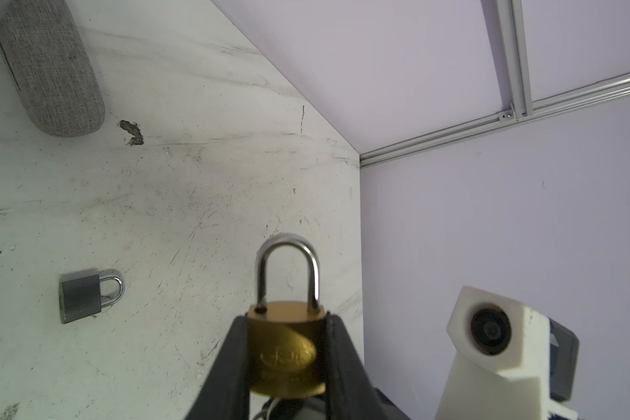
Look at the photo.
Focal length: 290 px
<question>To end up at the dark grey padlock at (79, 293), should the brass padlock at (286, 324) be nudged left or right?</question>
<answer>left</answer>
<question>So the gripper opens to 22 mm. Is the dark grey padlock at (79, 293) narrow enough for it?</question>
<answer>no</answer>
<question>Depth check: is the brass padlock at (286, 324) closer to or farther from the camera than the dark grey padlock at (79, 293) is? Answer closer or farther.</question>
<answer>closer</answer>
